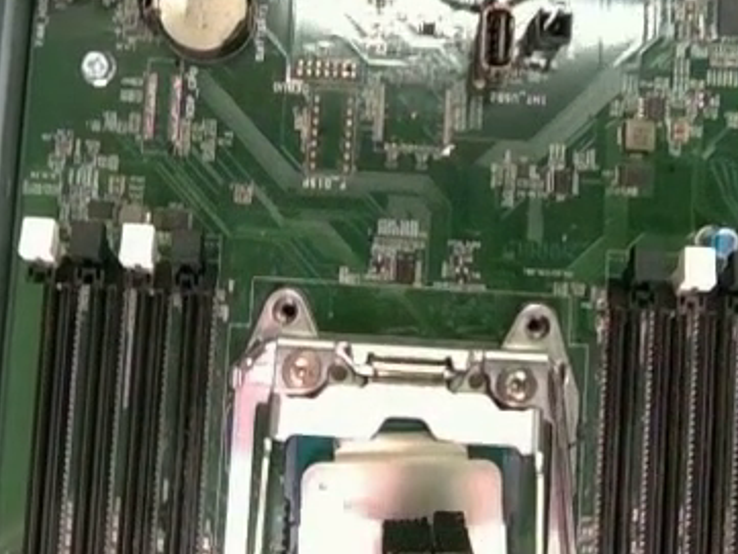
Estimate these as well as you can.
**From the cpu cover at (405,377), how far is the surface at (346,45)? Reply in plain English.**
As the crow flies, the cpu cover at (405,377) to the surface at (346,45) is 75 millimeters.

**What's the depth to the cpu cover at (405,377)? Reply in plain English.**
The range from the camera to the cpu cover at (405,377) is 177 millimeters.

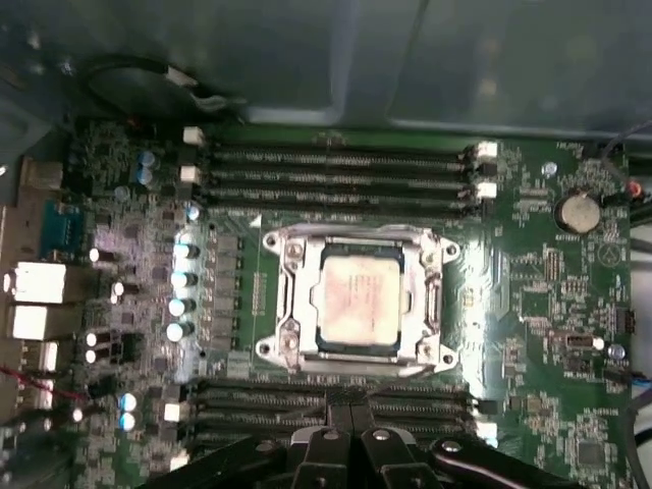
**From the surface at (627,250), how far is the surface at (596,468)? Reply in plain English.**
As the crow flies, the surface at (627,250) to the surface at (596,468) is 113 millimeters.

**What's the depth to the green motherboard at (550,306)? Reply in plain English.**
The range from the camera to the green motherboard at (550,306) is 210 millimeters.

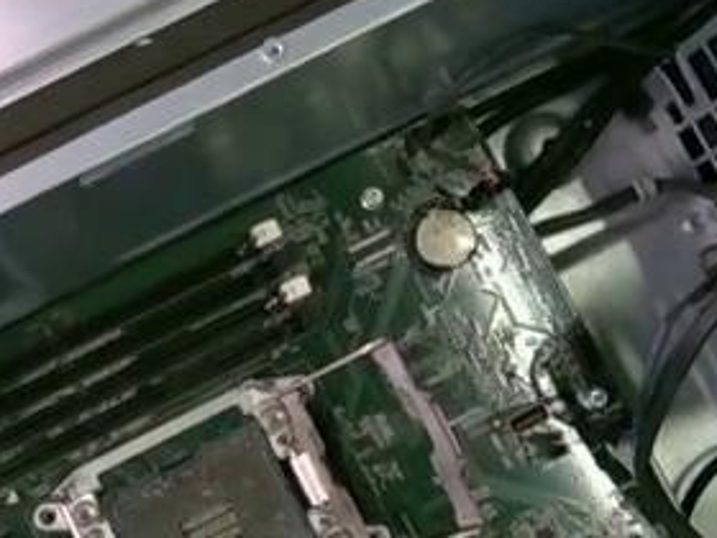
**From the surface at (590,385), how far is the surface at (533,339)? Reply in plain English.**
As the crow flies, the surface at (590,385) to the surface at (533,339) is 24 millimeters.

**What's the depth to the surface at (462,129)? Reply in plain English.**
The range from the camera to the surface at (462,129) is 363 millimeters.

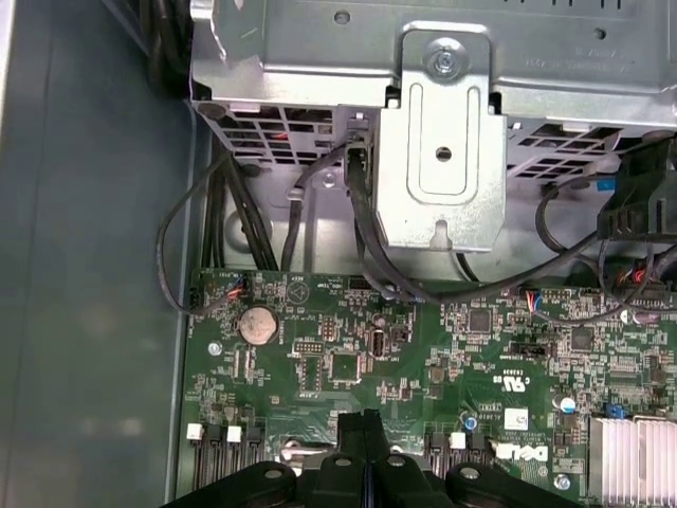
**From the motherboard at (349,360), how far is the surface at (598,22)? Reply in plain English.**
As the crow flies, the motherboard at (349,360) to the surface at (598,22) is 189 millimeters.

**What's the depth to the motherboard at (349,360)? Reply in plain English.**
The range from the camera to the motherboard at (349,360) is 232 millimeters.

